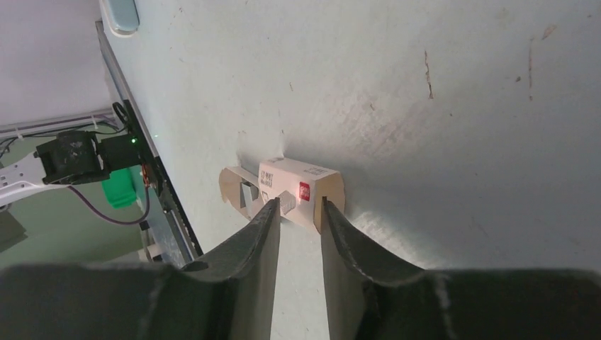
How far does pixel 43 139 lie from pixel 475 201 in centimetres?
101.3

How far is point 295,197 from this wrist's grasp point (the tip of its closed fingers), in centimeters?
0.7

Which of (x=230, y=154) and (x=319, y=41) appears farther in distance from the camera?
(x=230, y=154)

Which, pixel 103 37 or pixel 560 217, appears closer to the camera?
pixel 560 217

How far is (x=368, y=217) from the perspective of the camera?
14.5 cm

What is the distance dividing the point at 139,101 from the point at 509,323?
23.35 inches

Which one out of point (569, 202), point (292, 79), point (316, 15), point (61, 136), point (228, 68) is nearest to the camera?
point (569, 202)

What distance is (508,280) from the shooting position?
32mm

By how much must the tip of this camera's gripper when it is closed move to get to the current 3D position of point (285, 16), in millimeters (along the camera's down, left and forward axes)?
(-93, 7, 1)

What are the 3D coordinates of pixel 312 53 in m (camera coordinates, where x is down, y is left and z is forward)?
(-0.055, -0.005, 0.143)

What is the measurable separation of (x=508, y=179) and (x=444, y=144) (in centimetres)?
2.2

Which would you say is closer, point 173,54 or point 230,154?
point 230,154

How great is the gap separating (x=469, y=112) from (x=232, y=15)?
0.157 metres

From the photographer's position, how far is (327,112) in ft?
0.482

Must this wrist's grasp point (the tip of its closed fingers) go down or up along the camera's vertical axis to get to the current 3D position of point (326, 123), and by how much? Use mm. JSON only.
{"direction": "up", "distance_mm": 40}

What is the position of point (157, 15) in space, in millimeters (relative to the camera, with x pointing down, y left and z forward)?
(-158, 148, 308)

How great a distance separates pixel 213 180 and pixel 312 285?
159 millimetres

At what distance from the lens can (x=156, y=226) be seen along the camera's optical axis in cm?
80.8

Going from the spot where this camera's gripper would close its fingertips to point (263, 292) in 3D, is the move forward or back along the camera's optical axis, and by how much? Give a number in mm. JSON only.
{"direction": "back", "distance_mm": 70}

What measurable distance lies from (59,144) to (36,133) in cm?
40.1

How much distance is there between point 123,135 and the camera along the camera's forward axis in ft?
1.845

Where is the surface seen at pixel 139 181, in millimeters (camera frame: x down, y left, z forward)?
(32, 454, 846)

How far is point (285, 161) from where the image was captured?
178 mm

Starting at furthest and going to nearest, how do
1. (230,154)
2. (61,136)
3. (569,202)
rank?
1. (61,136)
2. (230,154)
3. (569,202)

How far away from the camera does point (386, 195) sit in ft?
0.431

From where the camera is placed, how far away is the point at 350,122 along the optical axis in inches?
5.35

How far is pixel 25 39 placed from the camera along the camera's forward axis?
0.614 m
